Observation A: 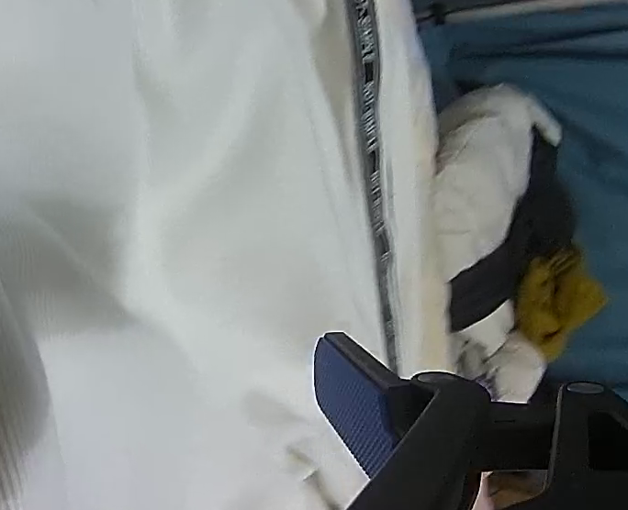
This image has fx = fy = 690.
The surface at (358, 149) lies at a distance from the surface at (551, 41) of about 1.31 meters.
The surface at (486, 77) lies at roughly 1.61 meters from the camera.
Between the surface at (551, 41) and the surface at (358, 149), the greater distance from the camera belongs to the surface at (551, 41).
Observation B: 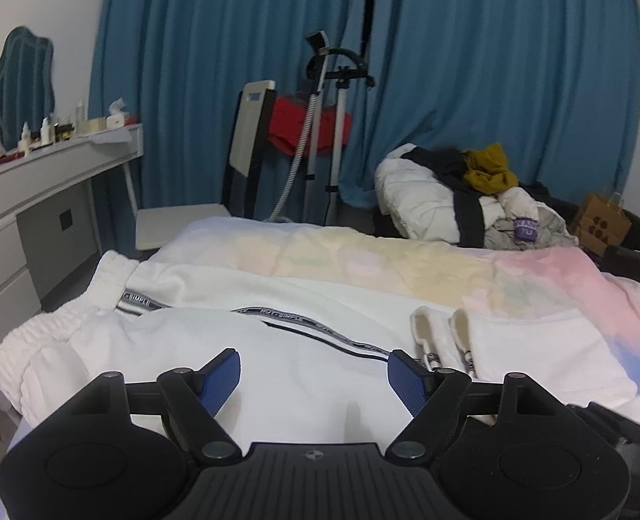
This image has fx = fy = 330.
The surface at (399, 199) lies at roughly 1.09 meters from the camera.
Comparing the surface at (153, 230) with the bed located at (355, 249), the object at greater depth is the surface at (153, 230).
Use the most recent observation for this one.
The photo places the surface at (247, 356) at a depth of 0.25 meters.
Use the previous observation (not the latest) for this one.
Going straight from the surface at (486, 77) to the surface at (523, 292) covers 0.54 meters.
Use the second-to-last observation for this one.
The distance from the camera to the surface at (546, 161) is 1.53 meters.
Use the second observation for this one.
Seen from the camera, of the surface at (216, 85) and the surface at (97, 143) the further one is the surface at (216, 85).
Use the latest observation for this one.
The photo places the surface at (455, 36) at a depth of 1.17 meters.
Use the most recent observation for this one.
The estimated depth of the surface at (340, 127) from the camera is 1.21 meters.
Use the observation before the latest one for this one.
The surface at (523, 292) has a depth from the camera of 1.40 meters.
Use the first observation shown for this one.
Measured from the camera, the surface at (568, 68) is 1.53 meters away.
